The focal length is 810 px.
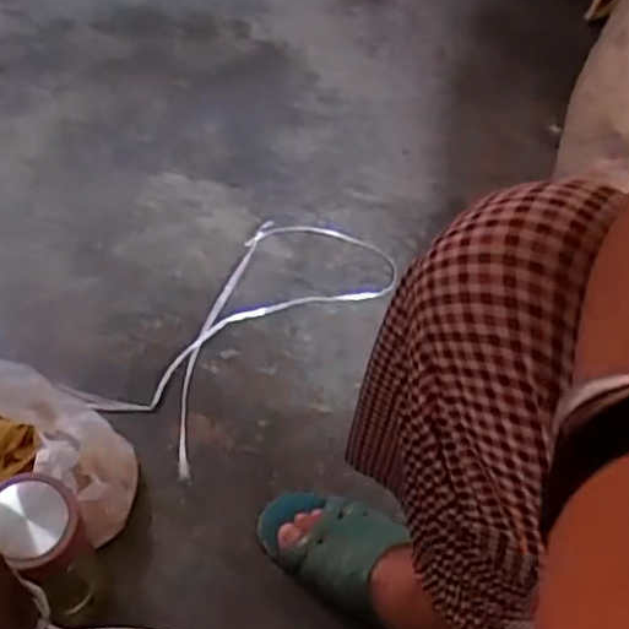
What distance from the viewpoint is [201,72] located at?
1064 millimetres

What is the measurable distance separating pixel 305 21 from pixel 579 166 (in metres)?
0.477

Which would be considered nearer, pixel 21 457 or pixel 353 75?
pixel 21 457

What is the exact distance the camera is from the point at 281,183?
38.42 inches

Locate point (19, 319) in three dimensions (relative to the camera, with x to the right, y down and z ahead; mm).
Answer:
(-302, 5, 798)

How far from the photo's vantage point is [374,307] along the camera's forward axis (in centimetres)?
86.9

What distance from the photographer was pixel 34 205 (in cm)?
89.2

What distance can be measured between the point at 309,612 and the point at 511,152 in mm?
654

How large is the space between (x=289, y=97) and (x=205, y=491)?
0.553 m

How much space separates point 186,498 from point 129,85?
1.881ft

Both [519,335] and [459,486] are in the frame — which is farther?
[459,486]

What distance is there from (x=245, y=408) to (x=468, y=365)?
0.440 metres

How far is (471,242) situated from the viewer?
36.4 centimetres

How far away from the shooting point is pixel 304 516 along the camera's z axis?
70.9 centimetres

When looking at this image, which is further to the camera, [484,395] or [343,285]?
[343,285]

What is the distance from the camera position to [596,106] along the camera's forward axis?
0.892 m

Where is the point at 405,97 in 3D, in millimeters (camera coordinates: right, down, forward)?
(117, -285, 1093)

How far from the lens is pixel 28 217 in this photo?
2.892 feet

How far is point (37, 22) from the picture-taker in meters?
1.094

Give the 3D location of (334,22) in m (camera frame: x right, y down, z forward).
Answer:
(0.025, -0.415, 1.175)

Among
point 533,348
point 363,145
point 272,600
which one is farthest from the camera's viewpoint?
point 363,145

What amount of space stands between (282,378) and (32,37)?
0.627m

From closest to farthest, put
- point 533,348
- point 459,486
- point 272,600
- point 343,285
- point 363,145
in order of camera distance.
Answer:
1. point 533,348
2. point 459,486
3. point 272,600
4. point 343,285
5. point 363,145
